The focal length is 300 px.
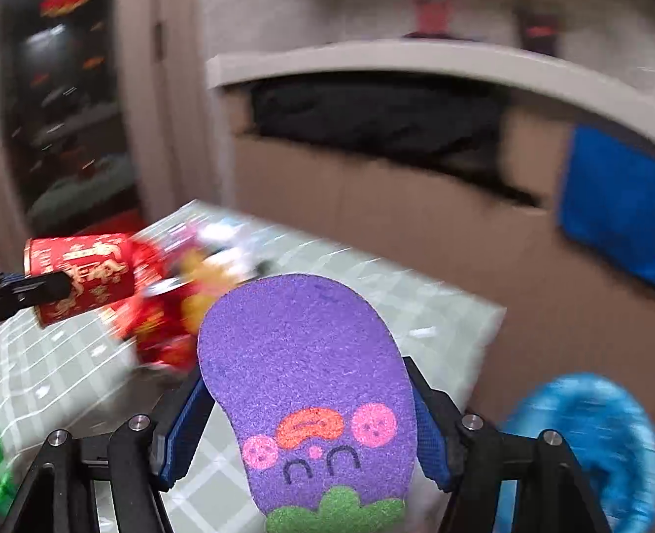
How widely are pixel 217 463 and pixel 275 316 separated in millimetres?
185

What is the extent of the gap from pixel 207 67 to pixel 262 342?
1010 millimetres

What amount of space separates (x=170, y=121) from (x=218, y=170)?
247mm

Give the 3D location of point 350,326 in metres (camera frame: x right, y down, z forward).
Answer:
(0.008, 0.020, 0.100)

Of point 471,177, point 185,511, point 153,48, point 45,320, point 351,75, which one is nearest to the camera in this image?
point 45,320

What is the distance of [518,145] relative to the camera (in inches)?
14.63

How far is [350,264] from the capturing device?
41.5 centimetres

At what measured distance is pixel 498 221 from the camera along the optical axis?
0.450 meters

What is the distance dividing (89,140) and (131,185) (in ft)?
1.252

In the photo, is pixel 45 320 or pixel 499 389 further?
pixel 499 389

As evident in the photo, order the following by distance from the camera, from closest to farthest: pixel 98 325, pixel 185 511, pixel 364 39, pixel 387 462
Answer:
pixel 387 462
pixel 185 511
pixel 98 325
pixel 364 39

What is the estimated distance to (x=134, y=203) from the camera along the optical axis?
1243mm

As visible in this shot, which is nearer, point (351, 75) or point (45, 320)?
point (45, 320)

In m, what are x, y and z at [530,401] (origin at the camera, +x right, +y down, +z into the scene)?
(0.210, 0.132, 0.235)

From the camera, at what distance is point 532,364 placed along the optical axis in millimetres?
481

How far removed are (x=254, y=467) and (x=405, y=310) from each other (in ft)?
0.942

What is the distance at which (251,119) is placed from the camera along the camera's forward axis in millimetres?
782

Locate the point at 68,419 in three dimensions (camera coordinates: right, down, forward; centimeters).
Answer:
(-27.0, 15.9, 20.0)

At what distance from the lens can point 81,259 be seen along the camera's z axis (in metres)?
0.153

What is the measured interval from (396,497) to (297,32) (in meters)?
1.312

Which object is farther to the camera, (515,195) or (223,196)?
(223,196)

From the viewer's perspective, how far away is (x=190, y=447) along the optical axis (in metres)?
0.072

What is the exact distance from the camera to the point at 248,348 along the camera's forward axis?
0.303ft
